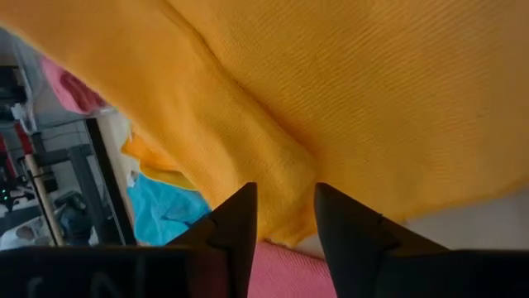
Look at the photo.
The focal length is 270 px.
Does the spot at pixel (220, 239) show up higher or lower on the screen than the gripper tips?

Lower.

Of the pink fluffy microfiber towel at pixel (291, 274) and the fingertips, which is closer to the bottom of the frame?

The pink fluffy microfiber towel at pixel (291, 274).

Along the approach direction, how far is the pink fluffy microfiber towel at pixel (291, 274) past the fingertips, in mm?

63 millimetres.

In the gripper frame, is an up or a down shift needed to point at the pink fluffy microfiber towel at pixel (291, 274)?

Down.

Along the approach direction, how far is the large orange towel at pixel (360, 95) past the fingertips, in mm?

17 millimetres.

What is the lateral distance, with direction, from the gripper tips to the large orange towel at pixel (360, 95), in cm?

2.9 centimetres to the right.

